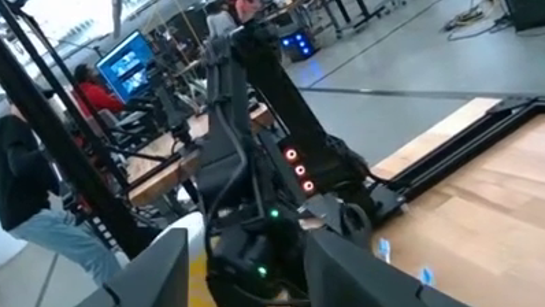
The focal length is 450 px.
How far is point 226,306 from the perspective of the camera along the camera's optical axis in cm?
43.6

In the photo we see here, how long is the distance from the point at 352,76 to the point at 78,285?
3.49 meters

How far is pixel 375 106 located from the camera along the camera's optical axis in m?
3.87

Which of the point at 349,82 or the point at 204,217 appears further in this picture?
the point at 349,82

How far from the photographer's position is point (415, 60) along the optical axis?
14.410 feet

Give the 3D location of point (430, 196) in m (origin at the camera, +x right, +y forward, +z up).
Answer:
(0.270, 0.810, -0.076)

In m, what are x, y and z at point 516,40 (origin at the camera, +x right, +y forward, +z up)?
(1.794, 3.600, 0.835)

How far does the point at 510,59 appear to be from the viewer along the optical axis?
11.003ft

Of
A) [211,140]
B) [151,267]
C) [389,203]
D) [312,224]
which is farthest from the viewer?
[312,224]

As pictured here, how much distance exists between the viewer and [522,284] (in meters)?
0.56

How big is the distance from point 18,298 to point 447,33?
16.174 ft

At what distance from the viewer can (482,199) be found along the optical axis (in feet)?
2.42

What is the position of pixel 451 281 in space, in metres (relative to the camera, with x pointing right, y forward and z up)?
(0.233, 0.616, -0.170)

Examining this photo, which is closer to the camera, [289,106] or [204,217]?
[204,217]

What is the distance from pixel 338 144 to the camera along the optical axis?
2.506 ft

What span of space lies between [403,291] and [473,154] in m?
0.84

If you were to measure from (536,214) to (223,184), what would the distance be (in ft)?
1.47

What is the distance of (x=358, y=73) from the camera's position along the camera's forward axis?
500.3 centimetres

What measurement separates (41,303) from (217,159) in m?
4.00

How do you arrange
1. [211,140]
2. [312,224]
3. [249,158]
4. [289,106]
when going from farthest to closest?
[312,224], [289,106], [211,140], [249,158]

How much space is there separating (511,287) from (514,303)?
0.03m

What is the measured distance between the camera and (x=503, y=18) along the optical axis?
4120 mm

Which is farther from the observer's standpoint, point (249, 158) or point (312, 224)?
point (312, 224)
